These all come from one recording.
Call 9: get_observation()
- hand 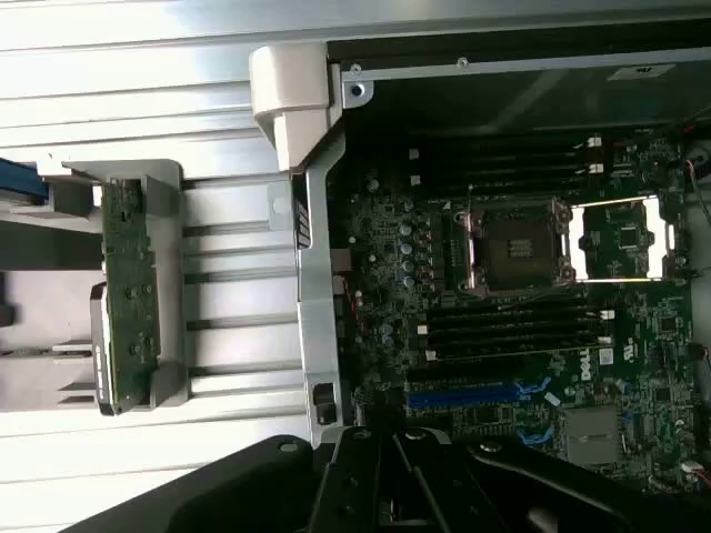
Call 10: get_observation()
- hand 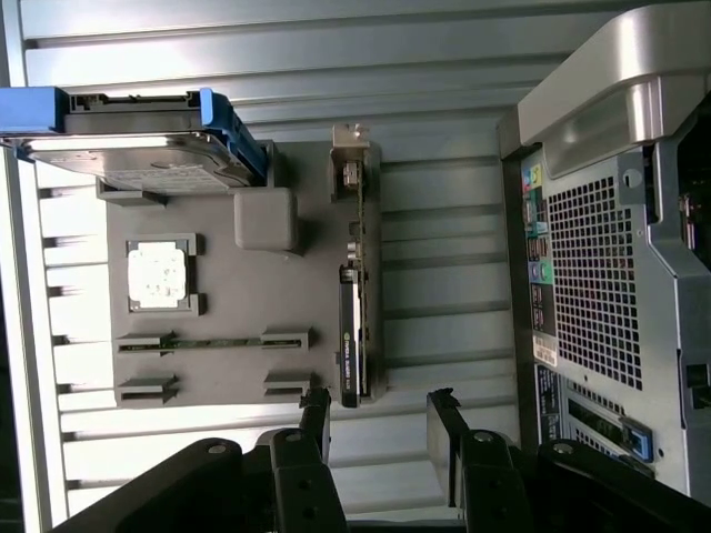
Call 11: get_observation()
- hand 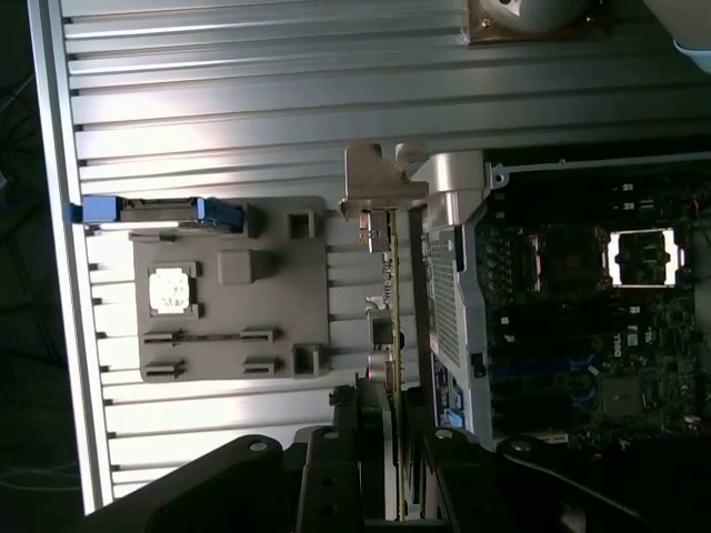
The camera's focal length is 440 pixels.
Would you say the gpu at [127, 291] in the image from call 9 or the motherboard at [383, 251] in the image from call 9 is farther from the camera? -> motherboard
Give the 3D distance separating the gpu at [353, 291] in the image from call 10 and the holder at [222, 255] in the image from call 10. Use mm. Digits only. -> 131
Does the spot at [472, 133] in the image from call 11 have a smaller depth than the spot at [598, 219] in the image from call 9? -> No.
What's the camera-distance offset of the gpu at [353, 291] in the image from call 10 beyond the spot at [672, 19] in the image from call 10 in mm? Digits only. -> 87
